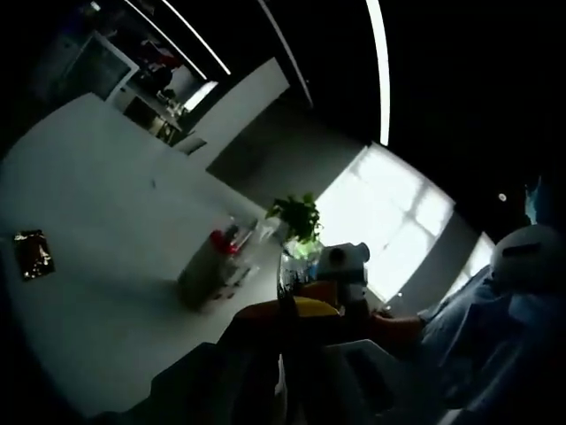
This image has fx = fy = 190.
### distance from camera to pixel column 194, row 265? Measure in feet. Tell me briefly.
I'd estimate 0.8 ft.

### Identify the one closer to the camera: the potted plant near column 295, row 216 or pixel column 265, row 306. Tell me briefly.
Pixel column 265, row 306 is nearer.

### I'm trying to figure out if pixel column 242, row 189 or pixel column 355, row 170 is closer to the camera. Which? Tell me briefly.
Pixel column 355, row 170 is closer to the camera.

### 20 ft — is pixel column 346, row 220 closer than that to the camera?
Yes

### Nearer to camera: pixel column 193, row 258, or pixel column 427, row 265? Tell me briefly.
Pixel column 193, row 258 is the nearer one.

